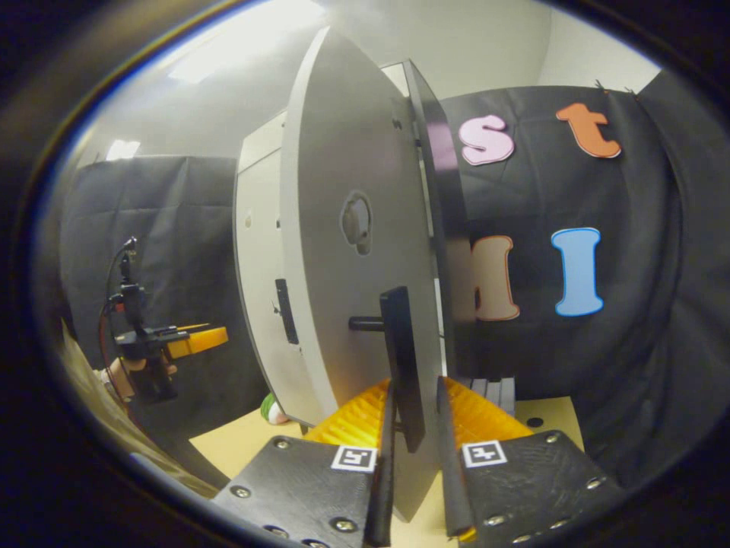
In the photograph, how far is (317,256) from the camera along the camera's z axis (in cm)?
12.9

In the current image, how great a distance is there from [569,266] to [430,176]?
0.526m

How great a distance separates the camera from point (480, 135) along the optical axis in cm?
60.3

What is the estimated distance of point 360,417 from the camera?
0.096 meters

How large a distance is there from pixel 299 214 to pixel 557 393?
89.7 centimetres

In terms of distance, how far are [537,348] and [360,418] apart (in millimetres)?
723

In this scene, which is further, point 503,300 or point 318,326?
point 503,300

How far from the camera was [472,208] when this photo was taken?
0.648 m

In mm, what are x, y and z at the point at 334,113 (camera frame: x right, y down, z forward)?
(-29, -132, 142)

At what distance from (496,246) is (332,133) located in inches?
24.59

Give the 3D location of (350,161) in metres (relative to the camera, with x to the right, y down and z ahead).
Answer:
(-0.014, -0.092, 0.160)

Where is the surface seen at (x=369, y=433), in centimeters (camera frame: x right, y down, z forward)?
(-0.2, 7.5, 8.2)

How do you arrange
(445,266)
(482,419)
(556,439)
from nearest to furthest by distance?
(556,439), (482,419), (445,266)

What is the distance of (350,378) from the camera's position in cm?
13.5

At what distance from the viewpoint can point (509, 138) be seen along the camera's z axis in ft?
1.797

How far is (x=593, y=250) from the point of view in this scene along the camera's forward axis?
1.445 ft

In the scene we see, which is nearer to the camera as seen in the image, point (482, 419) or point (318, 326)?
point (482, 419)

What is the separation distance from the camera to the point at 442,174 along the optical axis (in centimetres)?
32.9

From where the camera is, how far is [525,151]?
525mm

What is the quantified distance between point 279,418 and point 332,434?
71.1 cm

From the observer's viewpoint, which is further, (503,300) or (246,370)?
(246,370)

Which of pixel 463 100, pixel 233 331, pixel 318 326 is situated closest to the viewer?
pixel 318 326

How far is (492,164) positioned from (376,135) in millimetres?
588
